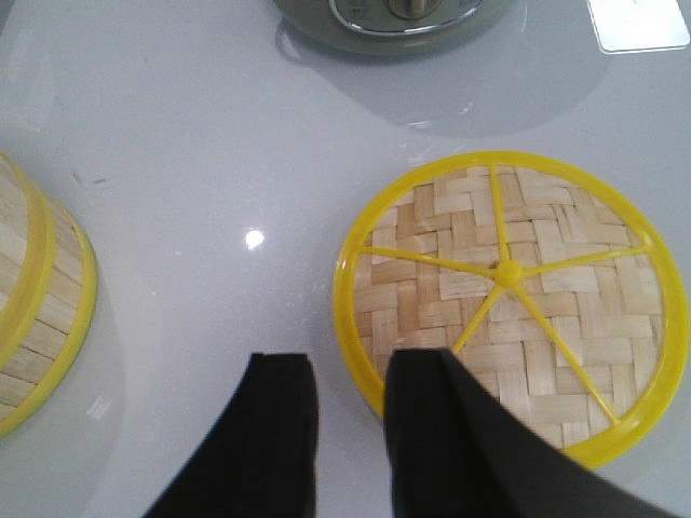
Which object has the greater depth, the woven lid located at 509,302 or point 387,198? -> point 387,198
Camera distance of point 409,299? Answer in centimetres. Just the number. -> 33.5
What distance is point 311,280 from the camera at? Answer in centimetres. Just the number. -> 38.4
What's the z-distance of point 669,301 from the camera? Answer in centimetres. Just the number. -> 32.8
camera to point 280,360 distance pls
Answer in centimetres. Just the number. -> 10.1
